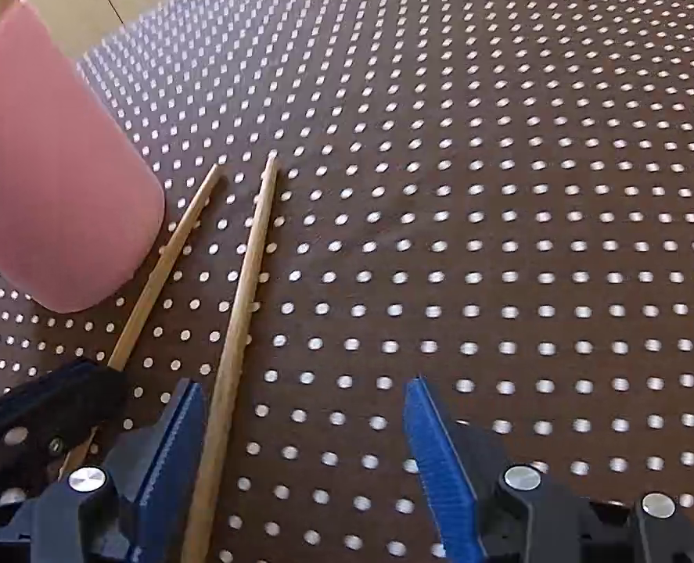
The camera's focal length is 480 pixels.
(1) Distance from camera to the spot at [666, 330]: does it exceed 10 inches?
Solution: No
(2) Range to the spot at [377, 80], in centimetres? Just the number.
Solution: 23
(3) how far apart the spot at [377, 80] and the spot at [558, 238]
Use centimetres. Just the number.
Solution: 12
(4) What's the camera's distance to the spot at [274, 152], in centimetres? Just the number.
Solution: 22
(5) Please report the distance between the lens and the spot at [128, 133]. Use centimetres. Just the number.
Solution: 26
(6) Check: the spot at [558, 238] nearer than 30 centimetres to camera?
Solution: Yes
